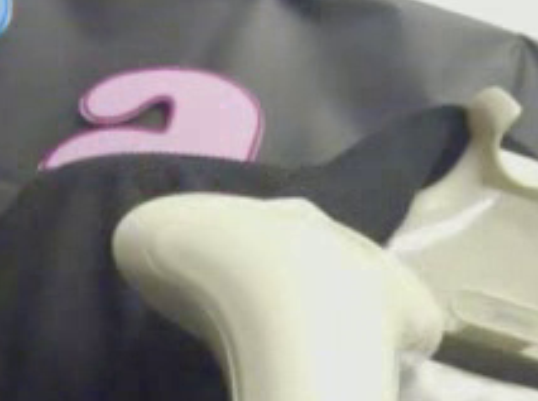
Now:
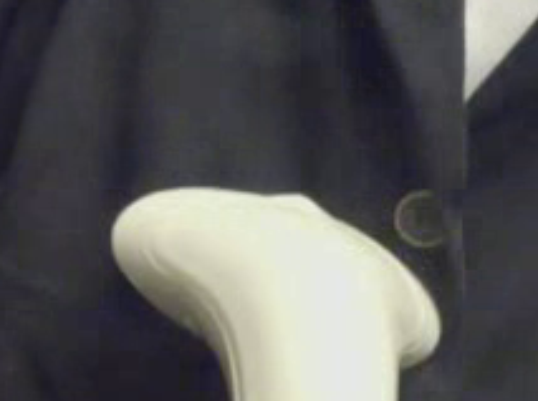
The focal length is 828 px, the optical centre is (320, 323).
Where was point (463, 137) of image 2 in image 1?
out of view
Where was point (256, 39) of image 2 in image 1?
out of view
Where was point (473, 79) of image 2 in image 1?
out of view
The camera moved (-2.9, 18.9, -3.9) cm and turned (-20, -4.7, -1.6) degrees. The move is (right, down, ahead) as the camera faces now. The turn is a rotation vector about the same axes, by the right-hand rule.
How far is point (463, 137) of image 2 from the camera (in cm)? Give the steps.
Match in image 1: out of view, so can't triangulate
Estimated depth ≈ 29.5 cm
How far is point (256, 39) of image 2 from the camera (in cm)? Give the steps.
Match in image 1: out of view, so can't triangulate
Estimated depth ≈ 30.3 cm
